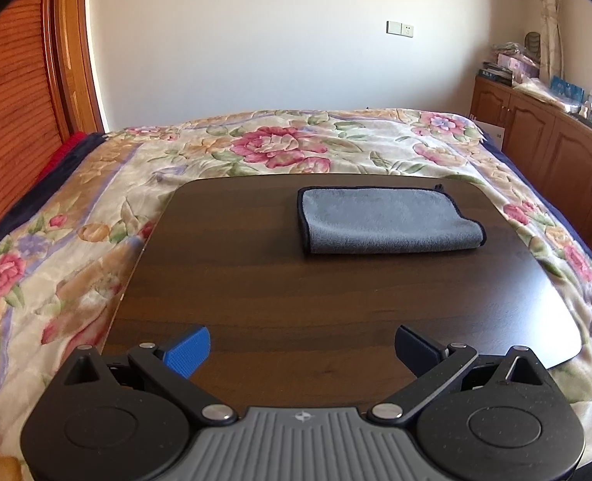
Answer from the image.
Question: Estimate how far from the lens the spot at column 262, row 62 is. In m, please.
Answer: about 1.4 metres

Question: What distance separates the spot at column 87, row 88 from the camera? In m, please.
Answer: about 1.2 metres

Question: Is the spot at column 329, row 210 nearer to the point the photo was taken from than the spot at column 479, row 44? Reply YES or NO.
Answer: YES

